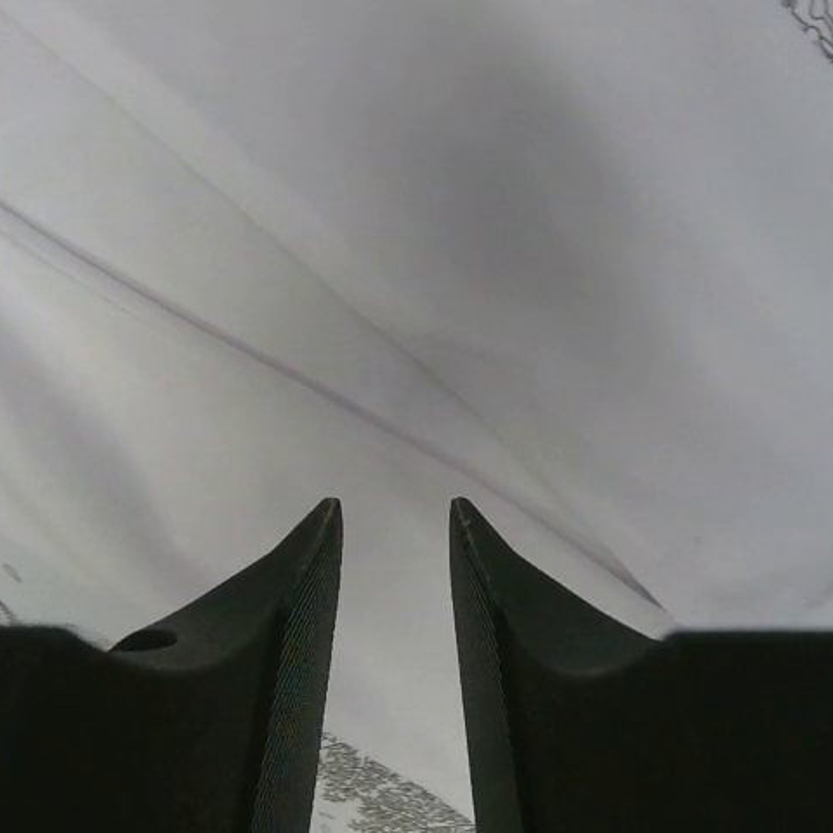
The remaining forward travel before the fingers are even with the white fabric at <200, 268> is 6 cm.
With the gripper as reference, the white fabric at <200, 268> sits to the left.
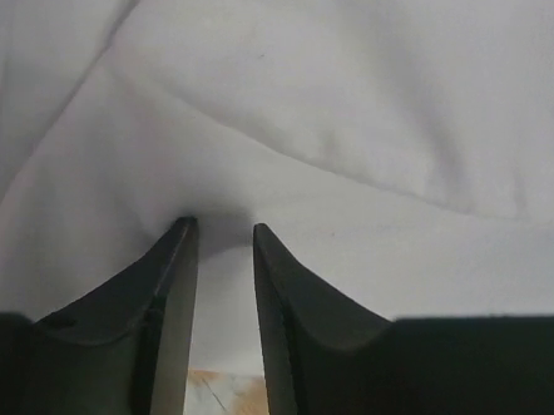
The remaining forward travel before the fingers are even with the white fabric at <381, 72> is 4 cm.
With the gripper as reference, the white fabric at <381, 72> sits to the right.
